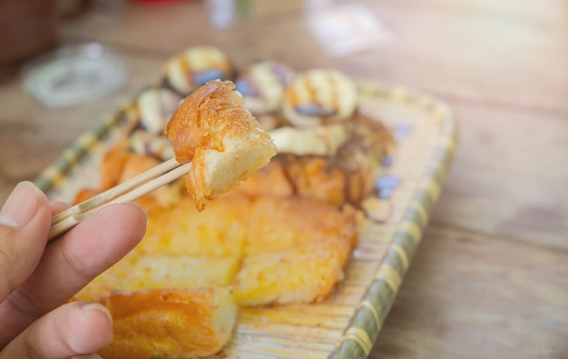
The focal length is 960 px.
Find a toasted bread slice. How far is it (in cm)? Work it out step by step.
Pixel: (217, 141)
Opposite edges: (210, 81), (223, 192)
Apparent span = √((223 − 210)² + (192 − 81)²) = 112 px
Real span ≈ 3.8 cm
Depth = focal length × real span / apparent span = 960 × 3.8 / 112 = 32.6 cm
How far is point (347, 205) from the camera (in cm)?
43.2
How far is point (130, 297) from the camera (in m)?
0.367
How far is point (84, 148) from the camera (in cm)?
48.7
